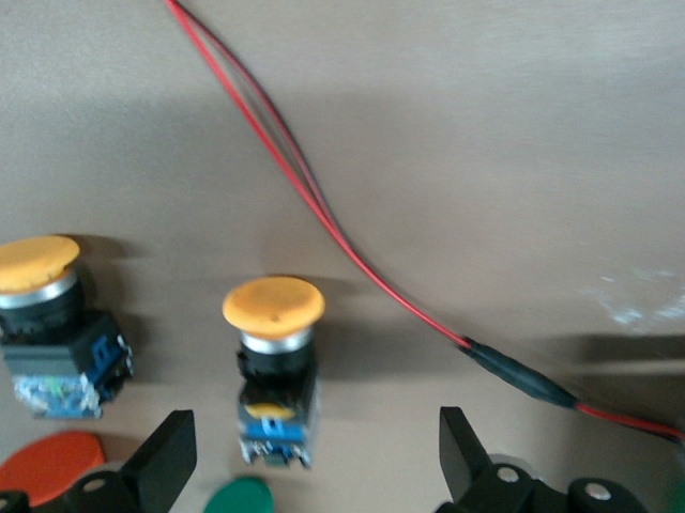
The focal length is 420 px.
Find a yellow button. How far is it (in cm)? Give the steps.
Pixel: (274, 307)
Edge pixels: (223, 308), (323, 308)
Span in the image = 323 - 223 = 100 px
Real span: about 3.9 cm
Distance = focal length * real span / span in the image = 420 * 3.9 / 100 = 16.4 cm
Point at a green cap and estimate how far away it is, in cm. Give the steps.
Pixel: (246, 494)
Edge pixels: (214, 495), (271, 495)
Span in the image = 271 - 214 = 57 px
Real span: about 3.1 cm
Distance = focal length * real span / span in the image = 420 * 3.1 / 57 = 22.8 cm
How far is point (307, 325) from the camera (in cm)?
16.3
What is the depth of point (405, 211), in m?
0.165
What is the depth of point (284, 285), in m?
0.175
